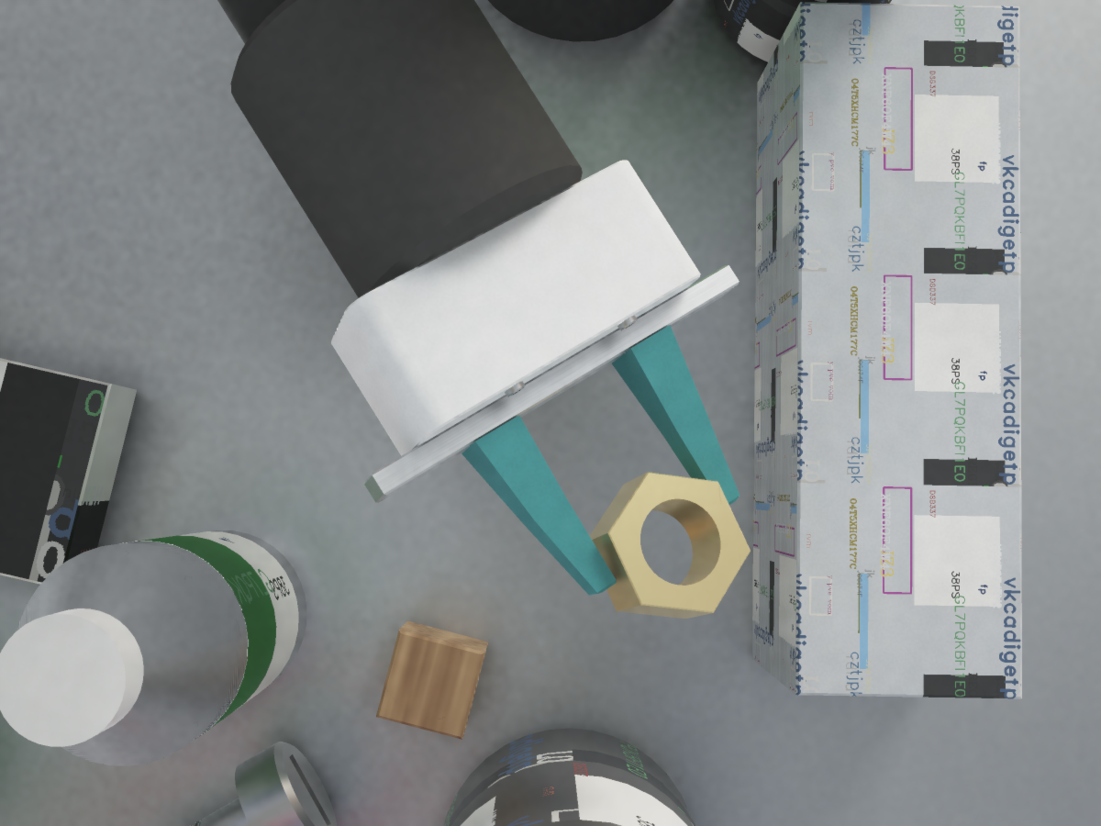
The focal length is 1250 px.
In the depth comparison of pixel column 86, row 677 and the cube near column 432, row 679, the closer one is pixel column 86, row 677.
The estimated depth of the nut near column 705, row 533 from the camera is 0.311m.
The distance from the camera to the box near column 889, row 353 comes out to 0.362m.
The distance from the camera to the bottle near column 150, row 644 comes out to 0.306m.
